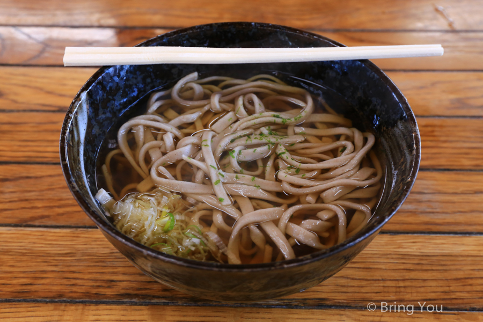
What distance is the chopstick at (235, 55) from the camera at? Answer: Close to 27.8 centimeters.
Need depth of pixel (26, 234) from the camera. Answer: 27.2 centimeters, roughly.
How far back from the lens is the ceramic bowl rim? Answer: It's about 19.5 centimeters away.
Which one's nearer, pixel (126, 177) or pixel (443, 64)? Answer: That's pixel (126, 177).
